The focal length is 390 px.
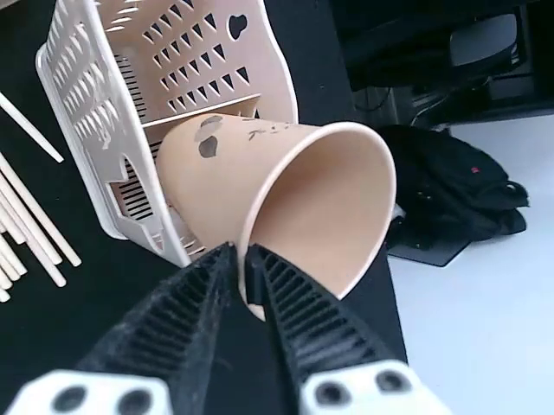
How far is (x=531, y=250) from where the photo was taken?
110.9 centimetres

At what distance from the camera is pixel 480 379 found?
2.856 ft

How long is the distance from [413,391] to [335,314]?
0.027 meters

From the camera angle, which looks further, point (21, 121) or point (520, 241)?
point (520, 241)

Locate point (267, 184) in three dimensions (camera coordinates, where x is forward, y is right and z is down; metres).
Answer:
(0.138, -0.001, -0.006)

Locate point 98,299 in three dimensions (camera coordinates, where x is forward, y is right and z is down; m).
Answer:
(0.334, -0.147, 0.082)

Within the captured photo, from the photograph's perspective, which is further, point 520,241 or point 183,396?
point 520,241

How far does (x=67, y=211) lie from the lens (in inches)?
12.43

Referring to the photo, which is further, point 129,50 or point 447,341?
point 447,341

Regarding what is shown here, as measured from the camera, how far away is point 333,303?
0.103 metres

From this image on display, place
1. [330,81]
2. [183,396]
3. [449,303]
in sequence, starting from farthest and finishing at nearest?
[449,303] → [330,81] → [183,396]

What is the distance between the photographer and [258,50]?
23.7 centimetres

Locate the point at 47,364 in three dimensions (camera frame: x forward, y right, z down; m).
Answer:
(0.313, -0.178, 0.128)

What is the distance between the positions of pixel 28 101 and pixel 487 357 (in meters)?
1.008

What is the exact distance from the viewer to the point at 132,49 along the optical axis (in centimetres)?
33.5

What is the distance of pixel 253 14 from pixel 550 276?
3.687 ft

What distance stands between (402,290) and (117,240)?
3.195ft

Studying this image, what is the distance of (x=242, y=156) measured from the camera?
0.164m

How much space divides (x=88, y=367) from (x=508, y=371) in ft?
3.351

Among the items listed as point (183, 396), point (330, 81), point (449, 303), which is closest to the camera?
point (183, 396)

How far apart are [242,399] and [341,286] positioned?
0.999ft

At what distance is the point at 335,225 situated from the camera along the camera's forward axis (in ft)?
0.674

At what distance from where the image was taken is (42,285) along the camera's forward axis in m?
0.308
